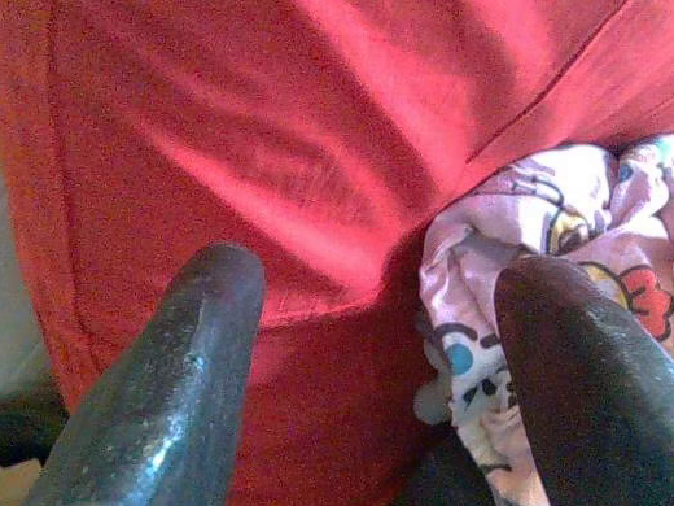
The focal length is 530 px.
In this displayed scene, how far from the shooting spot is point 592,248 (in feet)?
1.364

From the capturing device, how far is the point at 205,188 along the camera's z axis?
23.6 cm

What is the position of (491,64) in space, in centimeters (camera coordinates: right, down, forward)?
(7.6, -9.4, 25.6)

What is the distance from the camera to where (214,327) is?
72mm

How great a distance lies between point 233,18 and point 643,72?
323 mm

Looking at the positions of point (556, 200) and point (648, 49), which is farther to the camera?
point (556, 200)

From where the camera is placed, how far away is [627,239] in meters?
0.409

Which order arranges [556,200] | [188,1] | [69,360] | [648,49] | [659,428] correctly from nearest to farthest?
1. [659,428]
2. [188,1]
3. [648,49]
4. [69,360]
5. [556,200]

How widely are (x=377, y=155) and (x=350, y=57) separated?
78 mm

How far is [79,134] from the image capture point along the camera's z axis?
208mm

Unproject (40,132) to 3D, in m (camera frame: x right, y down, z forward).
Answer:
(-0.121, -0.049, 0.212)

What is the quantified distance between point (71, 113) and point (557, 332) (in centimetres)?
19.4

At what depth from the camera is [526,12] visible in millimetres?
233

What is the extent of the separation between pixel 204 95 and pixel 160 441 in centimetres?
16.4

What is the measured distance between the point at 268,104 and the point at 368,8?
0.053 metres

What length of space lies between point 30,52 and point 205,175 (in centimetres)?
7.8

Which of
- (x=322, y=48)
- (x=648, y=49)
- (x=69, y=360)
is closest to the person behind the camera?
(x=322, y=48)

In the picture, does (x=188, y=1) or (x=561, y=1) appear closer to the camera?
(x=188, y=1)

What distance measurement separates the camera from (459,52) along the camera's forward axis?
0.775 ft

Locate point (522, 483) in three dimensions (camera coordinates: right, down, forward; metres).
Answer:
(0.142, 0.177, 0.398)

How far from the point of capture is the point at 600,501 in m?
0.066

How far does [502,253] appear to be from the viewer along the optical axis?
1.450ft
